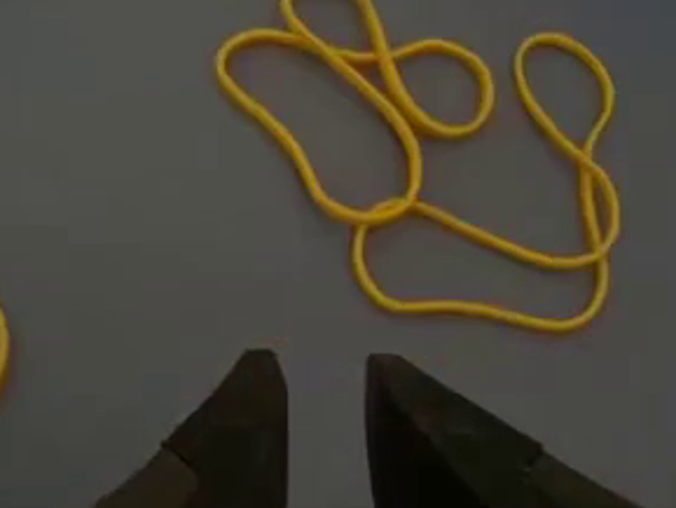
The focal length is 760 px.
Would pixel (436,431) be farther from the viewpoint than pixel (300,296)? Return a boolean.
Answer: false
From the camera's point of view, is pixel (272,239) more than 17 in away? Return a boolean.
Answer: false
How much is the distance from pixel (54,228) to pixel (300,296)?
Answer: 2.4 in
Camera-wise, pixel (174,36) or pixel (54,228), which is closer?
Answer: pixel (54,228)
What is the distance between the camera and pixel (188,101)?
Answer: 8.0 in
